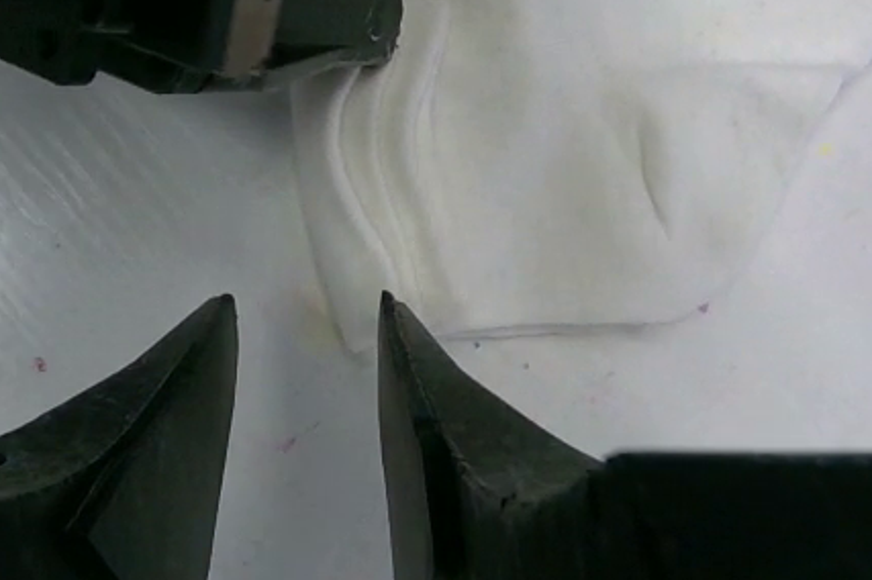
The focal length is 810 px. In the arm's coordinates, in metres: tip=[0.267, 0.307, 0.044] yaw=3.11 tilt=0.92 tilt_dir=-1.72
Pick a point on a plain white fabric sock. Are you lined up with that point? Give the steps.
Plain white fabric sock: pixel (576, 141)
Spot straight below the gripper: (287, 306)
Error right in the image: about 0.072 m
Error up in the image: about 0.040 m
Image right, in the arm's axes = (cos(yaw), sin(yaw)) = (cos(3.11), sin(3.11)) = (-1.000, 0.032)
Image up, in the arm's axes = (-sin(yaw), cos(yaw)) = (-0.032, -1.000)
Move = error right * image right + error up * image up = 0.072 * (-1.000, 0.032) + 0.040 * (-0.032, -1.000) = (-0.073, -0.038) m
Goal = tip + move = (0.267, 0.307) + (-0.073, -0.038) = (0.194, 0.269) m
Distance to move = sqrt((-0.073)^2 + (-0.038)^2) = 0.082 m
Lined up (within 0.02 m)? 0.082 >= 0.02, so no
